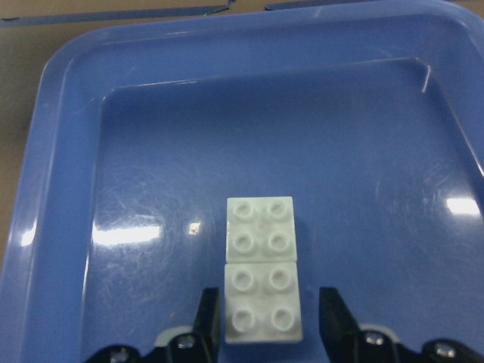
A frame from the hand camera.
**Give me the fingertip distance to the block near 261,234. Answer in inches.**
1.3 inches.

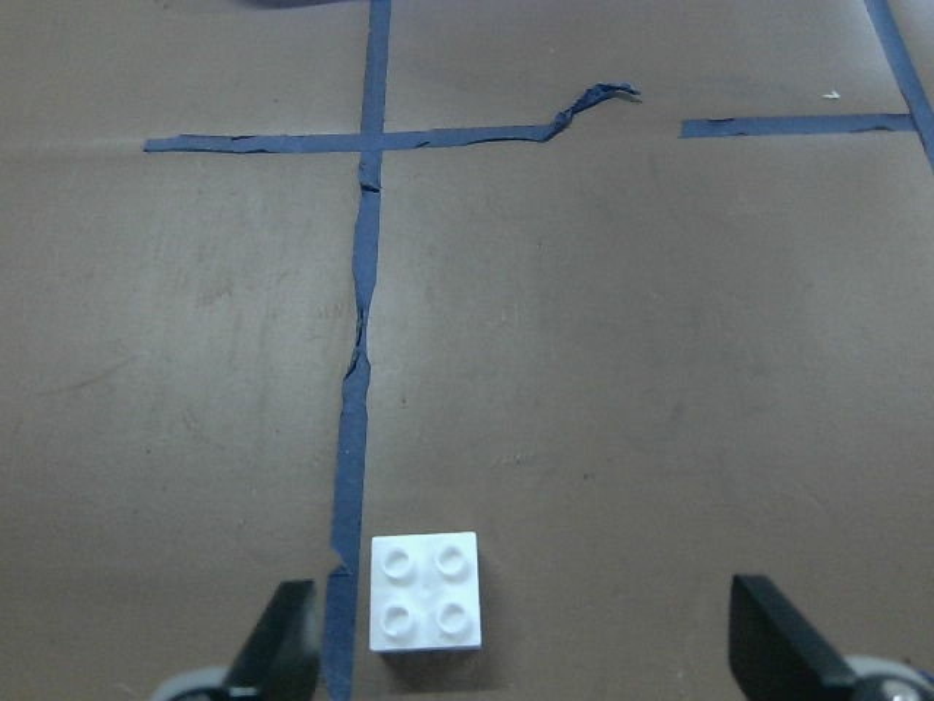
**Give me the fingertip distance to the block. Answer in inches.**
1.8 inches.

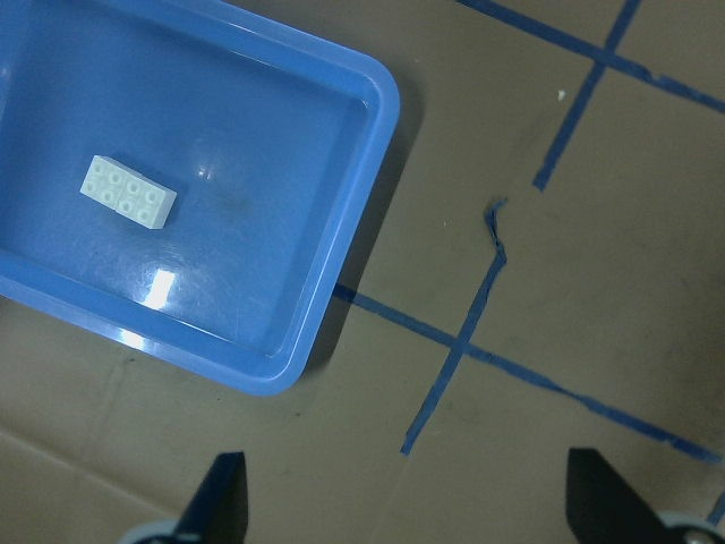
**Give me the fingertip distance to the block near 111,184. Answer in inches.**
13.6 inches.

